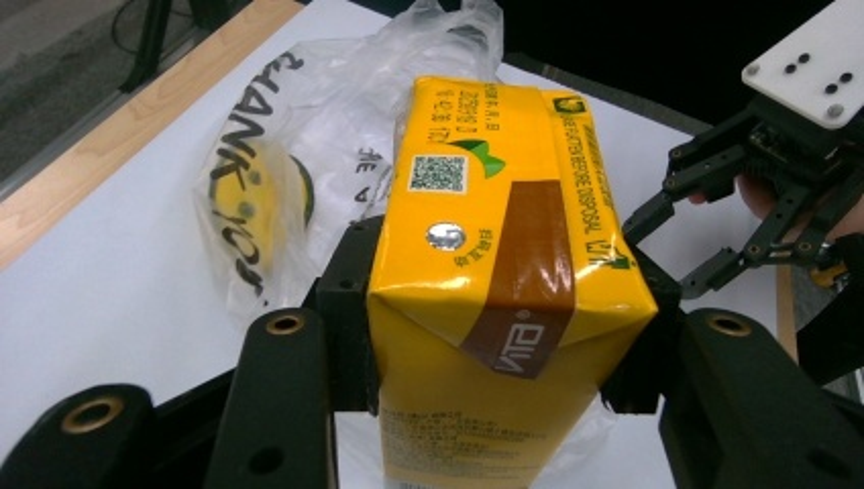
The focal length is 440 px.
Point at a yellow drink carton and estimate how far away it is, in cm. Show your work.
Position in the image: (514, 308)
Edges: (372, 281), (645, 286)
Size in pixels = √((645 − 372)² + (286 − 281)²) = 273 px
Real size ≈ 4.4 cm
Depth = focal length × real size / size in pixels = 440 × 4.4 / 273 = 7.1 cm
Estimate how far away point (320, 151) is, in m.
0.354
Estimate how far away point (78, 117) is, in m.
1.179
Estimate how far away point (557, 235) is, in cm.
7.7
